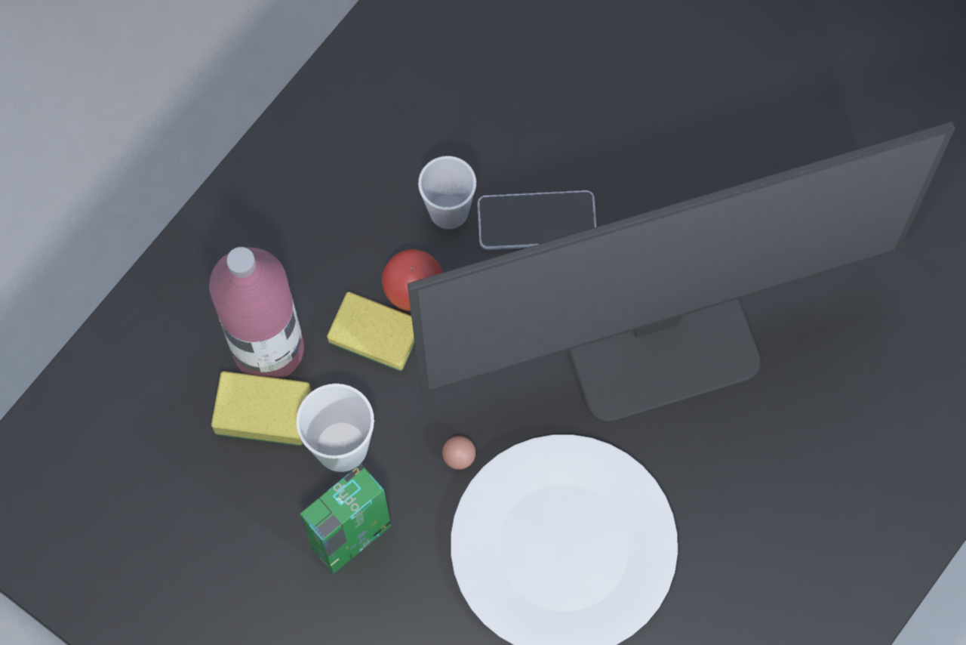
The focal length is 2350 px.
the sponge near (373, 331) depth from viewpoint ... 2.85 meters
3D distance between the monitor near (670, 280) and the point at (431, 256) ... 0.34 meters
the plate near (564, 543) depth (from camera) ... 2.79 meters
the monitor near (670, 280) distance from viewpoint ... 2.66 meters
the point at (721, 183) camera depth ... 2.94 meters
sensor-to-cup near (447, 190) distance ... 2.92 meters
